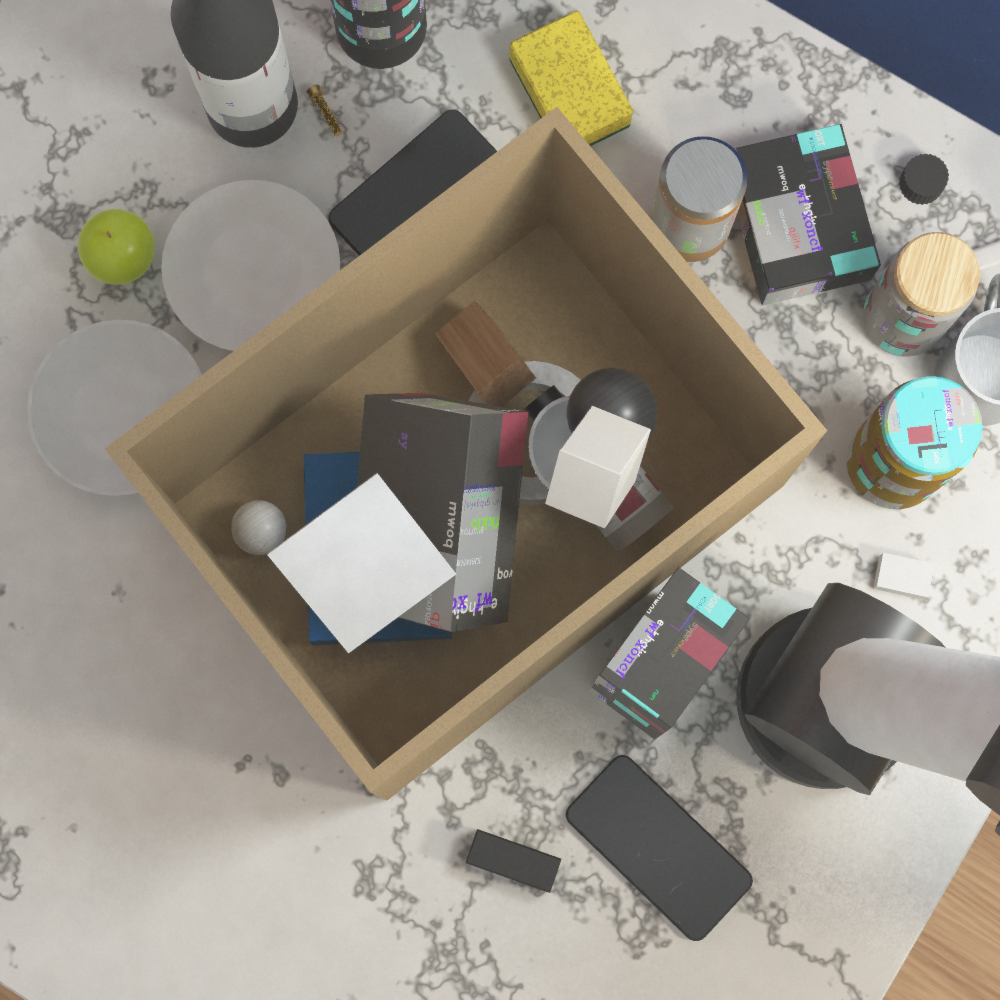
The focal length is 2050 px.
In this picture, how far from the camera is the phone at (410, 180)? Use meters.
1.67
Please give distance of the plate at (102, 397) from the block at (513, 860). Use meters.
0.49
Need depth of the box at (597, 466) from the camera. Use meters.
1.41
What's the camera's distance to the block at (513, 860)? Use meters.
1.56
